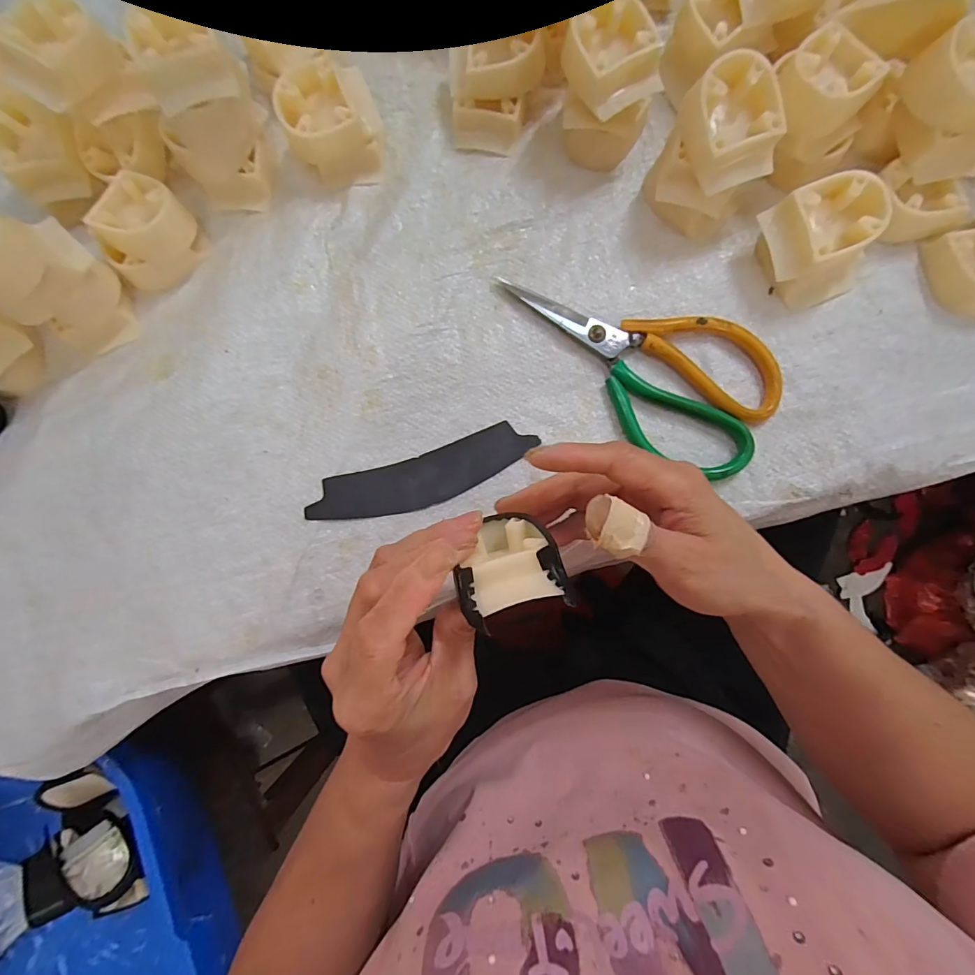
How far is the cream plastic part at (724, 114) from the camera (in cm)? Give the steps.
Endpoints: (718, 58), (762, 177)
Real span ≈ 7.5 cm
Span in the image = √((762 − 718)² + (177 − 58)²) = 127 px
Focal length ≈ 440 px
Depth = focal length × real span / span in the image = 440 × 7.5 / 127 = 26.0 cm
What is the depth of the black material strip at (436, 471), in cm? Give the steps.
Endpoints: (304, 516), (540, 440)
Real span ≈ 16.4 cm
Span in the image = √((540 − 304)² + (516 − 440)²) = 248 px
Depth = focal length × real span / span in the image = 440 × 16.4 / 248 = 29.1 cm
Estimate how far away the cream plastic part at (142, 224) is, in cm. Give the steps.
Endpoints: (104, 191), (189, 276)
Real span ≈ 8.0 cm
Span in the image = √((189 − 104)² + (276 − 191)²) = 120 px
Depth = focal length × real span / span in the image = 440 × 8.0 / 120 = 29.3 cm
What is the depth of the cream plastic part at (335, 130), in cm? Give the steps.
Endpoints: (327, 58), (327, 184)
Real span ≈ 8.5 cm
Span in the image = 184 − 58 = 126 px
Depth = focal length × real span / span in the image = 440 × 8.5 / 126 = 29.7 cm
